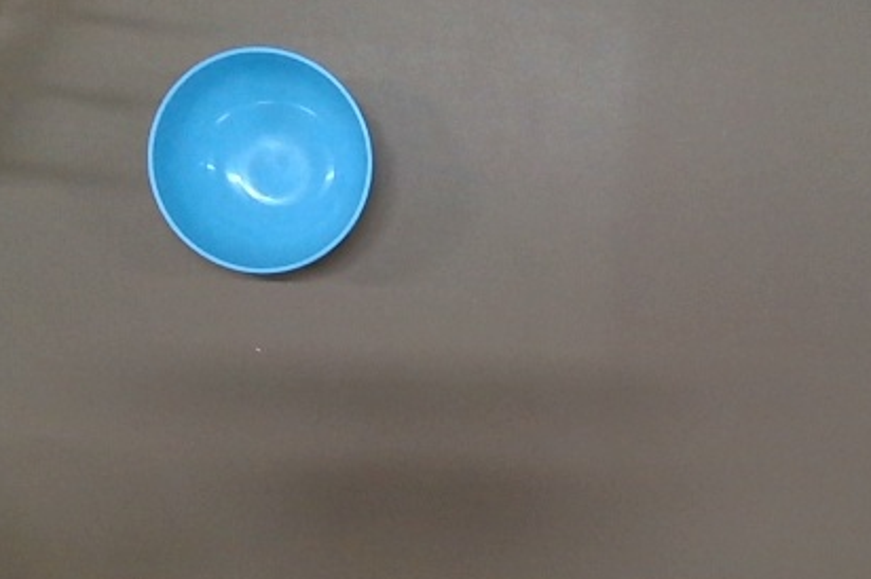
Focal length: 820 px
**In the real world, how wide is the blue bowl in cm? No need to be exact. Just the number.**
13

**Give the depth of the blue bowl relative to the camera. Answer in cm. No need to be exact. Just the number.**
53

